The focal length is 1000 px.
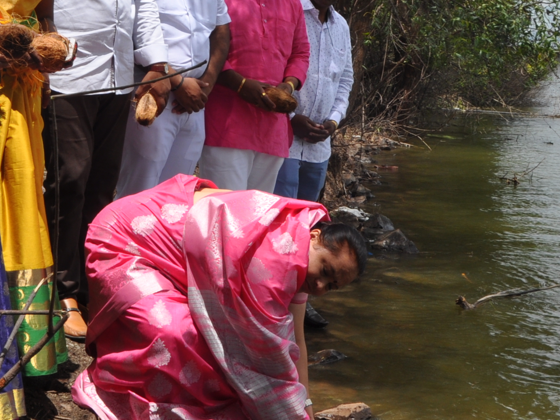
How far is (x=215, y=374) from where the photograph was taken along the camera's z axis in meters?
3.64

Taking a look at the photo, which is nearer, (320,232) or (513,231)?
(320,232)

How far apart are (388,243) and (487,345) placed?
2.65 metres

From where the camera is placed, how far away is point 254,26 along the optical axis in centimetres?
549

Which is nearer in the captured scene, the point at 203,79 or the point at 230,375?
the point at 230,375

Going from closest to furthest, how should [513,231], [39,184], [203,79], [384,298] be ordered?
[39,184]
[203,79]
[384,298]
[513,231]

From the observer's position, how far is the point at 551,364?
5.79m

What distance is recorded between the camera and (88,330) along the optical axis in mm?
3889

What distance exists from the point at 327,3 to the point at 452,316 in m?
2.12

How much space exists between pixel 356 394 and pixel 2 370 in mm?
2126

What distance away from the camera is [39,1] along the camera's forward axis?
3.56 meters

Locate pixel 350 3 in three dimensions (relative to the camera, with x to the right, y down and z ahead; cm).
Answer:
(77, -227, 1095)

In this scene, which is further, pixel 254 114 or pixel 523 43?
pixel 523 43

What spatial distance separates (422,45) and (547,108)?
63.8 feet

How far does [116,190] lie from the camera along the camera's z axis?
467cm

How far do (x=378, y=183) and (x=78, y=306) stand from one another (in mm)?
8904

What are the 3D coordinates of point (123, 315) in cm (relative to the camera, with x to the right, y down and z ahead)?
(-58, 39, 368)

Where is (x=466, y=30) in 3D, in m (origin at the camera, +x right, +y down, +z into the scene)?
(2.02, -1.97, 11.04)

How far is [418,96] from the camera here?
19.0 meters

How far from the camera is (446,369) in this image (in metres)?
5.42

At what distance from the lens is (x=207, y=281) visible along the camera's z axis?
11.6 ft

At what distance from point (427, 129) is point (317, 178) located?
13721 mm

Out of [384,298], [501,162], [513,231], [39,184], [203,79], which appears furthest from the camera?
[501,162]
